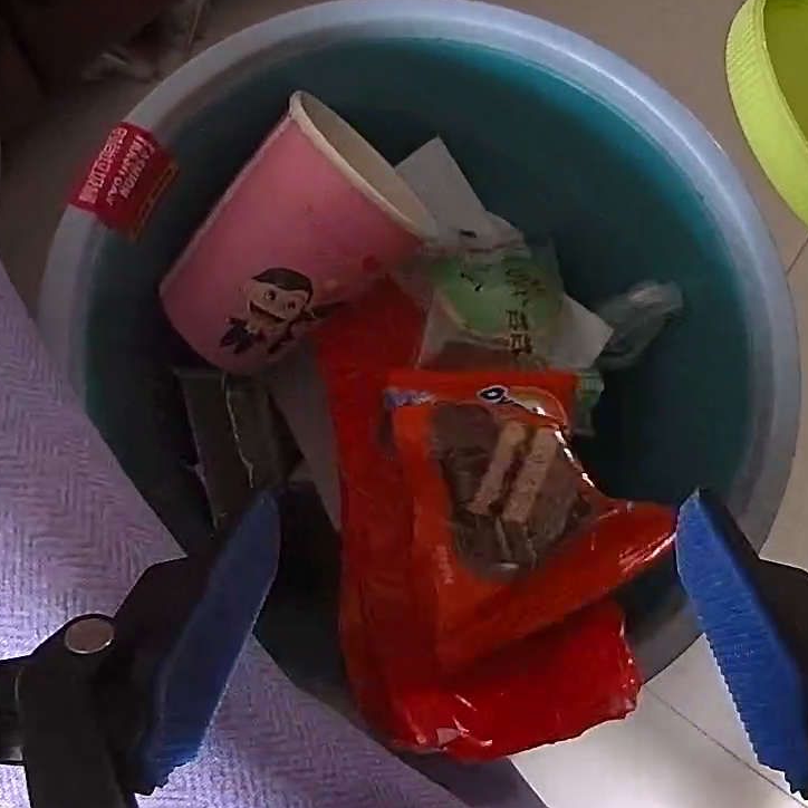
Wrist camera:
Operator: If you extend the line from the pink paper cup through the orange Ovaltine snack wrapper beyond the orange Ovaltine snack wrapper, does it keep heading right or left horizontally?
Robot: right
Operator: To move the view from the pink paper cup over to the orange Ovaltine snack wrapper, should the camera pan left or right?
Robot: right
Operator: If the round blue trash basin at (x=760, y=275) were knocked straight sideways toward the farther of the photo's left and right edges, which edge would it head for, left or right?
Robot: left
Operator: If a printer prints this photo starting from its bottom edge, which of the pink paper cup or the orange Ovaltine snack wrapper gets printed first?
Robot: the orange Ovaltine snack wrapper
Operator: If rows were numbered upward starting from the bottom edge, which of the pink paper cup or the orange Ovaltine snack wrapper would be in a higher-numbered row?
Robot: the pink paper cup
